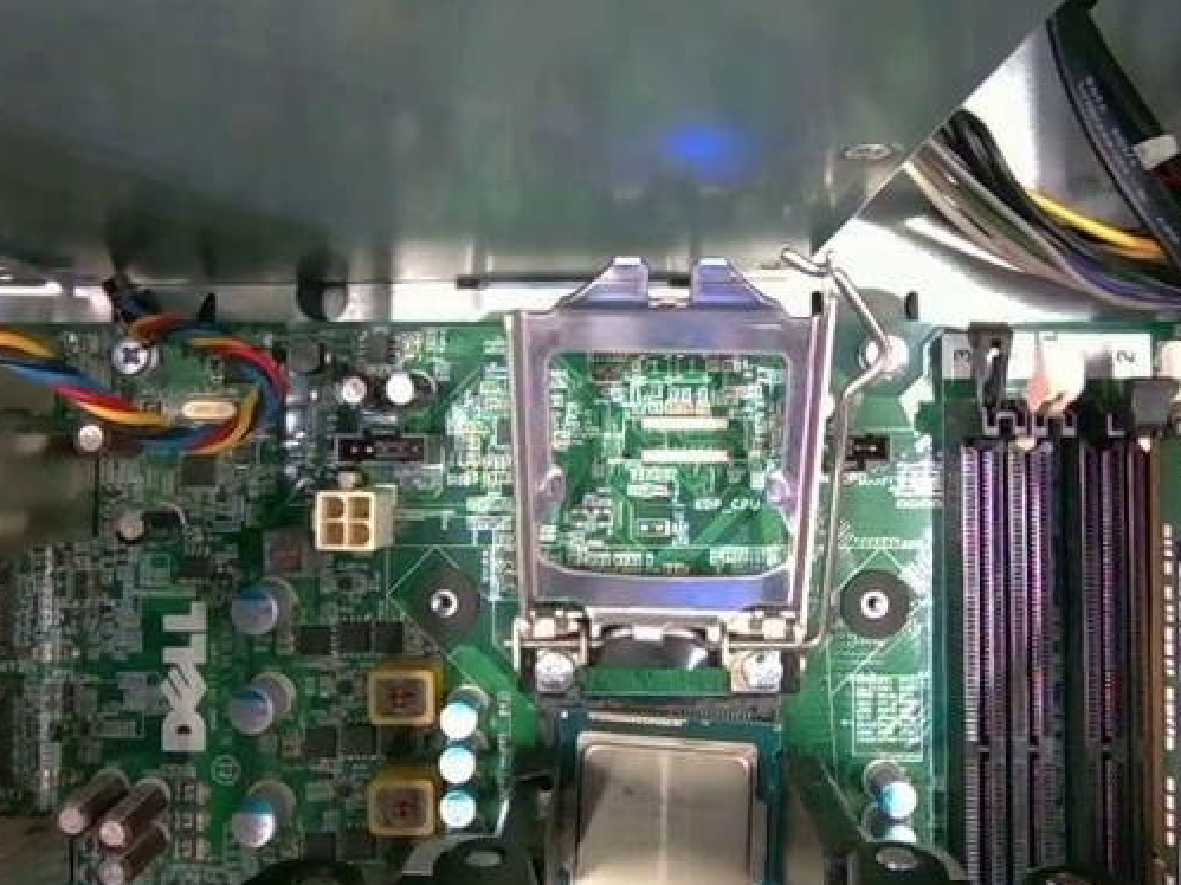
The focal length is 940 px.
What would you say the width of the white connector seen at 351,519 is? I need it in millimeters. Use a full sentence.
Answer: A grasp on the white connector seen at 351,519 requires a jaw opening of about 13 millimeters.
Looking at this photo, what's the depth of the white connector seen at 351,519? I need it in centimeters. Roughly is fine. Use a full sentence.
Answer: Relative to the camera, the white connector seen at 351,519 sits at a depth of 15 centimeters.
